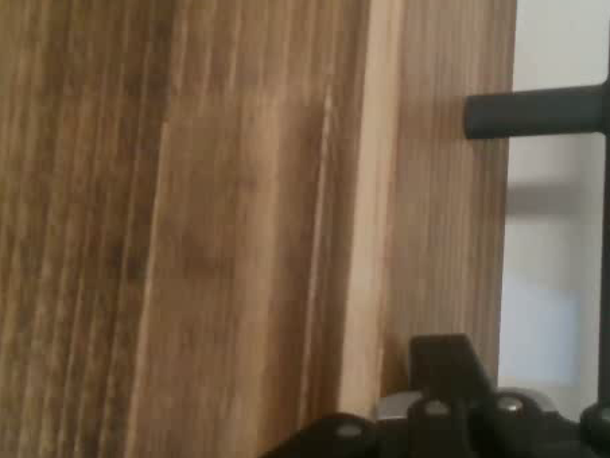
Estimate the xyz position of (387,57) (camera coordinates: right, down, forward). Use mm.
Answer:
(19, -40, 193)

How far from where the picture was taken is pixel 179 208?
0.669 feet

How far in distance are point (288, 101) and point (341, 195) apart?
0.089 ft

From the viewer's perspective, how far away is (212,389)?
19.1cm

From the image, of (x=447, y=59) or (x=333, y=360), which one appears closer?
(x=333, y=360)

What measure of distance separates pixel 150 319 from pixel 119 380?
17 mm

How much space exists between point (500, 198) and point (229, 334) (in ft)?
0.439

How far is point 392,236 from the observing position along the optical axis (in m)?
0.191

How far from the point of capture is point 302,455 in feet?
0.414

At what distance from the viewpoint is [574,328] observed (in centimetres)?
28.4

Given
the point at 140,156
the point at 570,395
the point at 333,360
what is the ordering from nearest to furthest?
the point at 333,360
the point at 140,156
the point at 570,395

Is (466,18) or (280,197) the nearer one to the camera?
(280,197)

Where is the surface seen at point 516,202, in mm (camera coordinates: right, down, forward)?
(78, -10, 303)

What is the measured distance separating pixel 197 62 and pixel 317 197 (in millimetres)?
52

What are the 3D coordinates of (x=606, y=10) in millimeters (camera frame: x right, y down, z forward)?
(110, -80, 302)

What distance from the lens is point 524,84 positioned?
0.309 m

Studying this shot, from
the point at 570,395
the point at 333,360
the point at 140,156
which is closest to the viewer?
the point at 333,360

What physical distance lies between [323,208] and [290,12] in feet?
0.163

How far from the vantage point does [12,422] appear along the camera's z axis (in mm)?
218

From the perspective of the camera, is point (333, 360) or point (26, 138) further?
point (26, 138)

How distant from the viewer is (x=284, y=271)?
187mm

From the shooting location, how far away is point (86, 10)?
230mm

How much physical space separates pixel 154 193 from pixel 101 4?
59 mm
